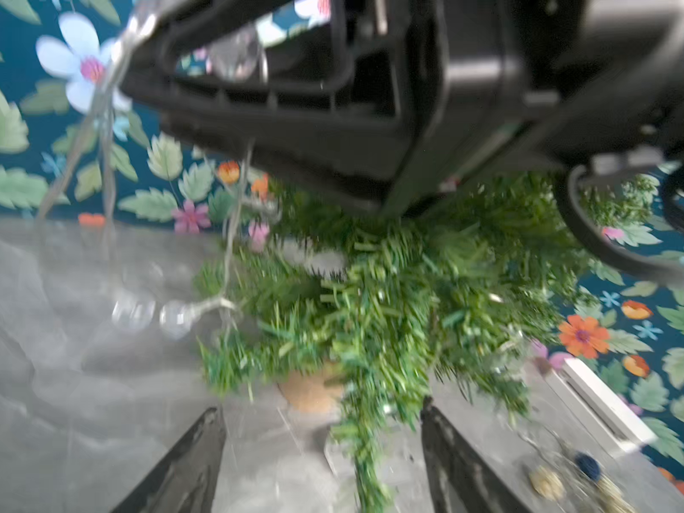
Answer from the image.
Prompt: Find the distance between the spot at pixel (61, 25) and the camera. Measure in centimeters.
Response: Roughly 28.6 cm from the viewpoint.

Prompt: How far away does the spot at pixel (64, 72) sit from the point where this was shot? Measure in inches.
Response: The camera is 12.1 in from the spot at pixel (64, 72).

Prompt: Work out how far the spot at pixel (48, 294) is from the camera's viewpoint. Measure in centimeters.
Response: Looks like 28.6 cm.

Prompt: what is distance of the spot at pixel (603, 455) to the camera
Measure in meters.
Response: 0.501 m.

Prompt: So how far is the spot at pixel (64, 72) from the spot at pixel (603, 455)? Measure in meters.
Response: Roughly 0.924 m in a straight line.

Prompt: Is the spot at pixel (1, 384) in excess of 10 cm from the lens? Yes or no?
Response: yes

